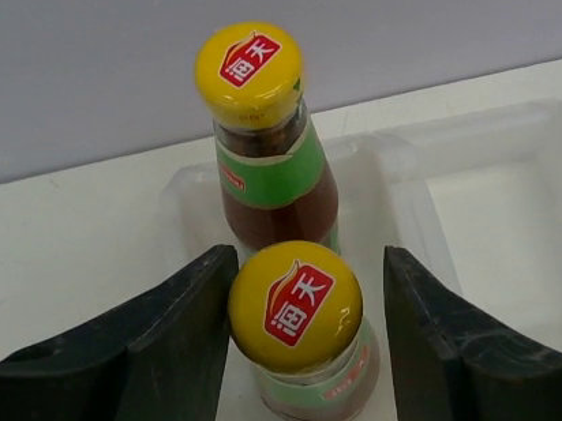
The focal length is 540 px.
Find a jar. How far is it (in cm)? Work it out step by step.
Pixel: (304, 335)
Edge pixels: (244, 355), (364, 317)
Size in pixels = √((364 - 244)² + (355 - 317)²) = 126 px
True size ≈ 3.0 cm
Depth = focal length × true size / size in pixels = 540 × 3.0 / 126 = 12.9 cm
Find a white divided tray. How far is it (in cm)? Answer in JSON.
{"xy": [525, 203], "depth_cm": 34.6}
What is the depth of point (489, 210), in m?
0.344
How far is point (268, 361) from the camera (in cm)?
12.4
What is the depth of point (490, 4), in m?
0.319
